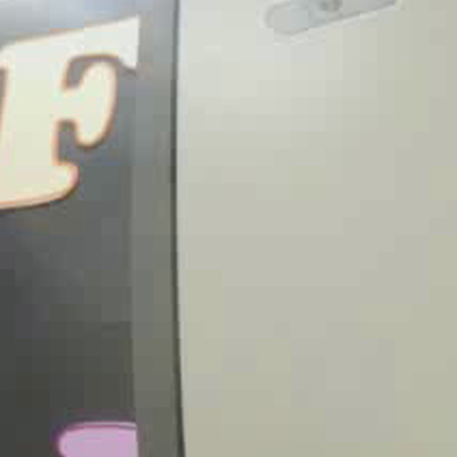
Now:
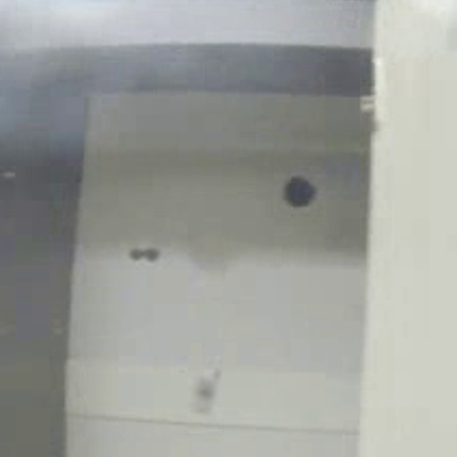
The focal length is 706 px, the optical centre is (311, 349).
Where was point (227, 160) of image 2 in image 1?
hidden
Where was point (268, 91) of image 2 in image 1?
out of view
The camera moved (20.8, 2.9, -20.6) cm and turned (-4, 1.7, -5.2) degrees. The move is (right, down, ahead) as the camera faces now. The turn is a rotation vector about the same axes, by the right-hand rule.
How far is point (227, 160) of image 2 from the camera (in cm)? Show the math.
Same point in image 1: hidden, so can't triangulate
Estimated depth ≈ 77.6 cm
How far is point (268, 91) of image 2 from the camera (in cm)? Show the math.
Same point in image 1: out of view, so can't triangulate
Estimated depth ≈ 76.5 cm
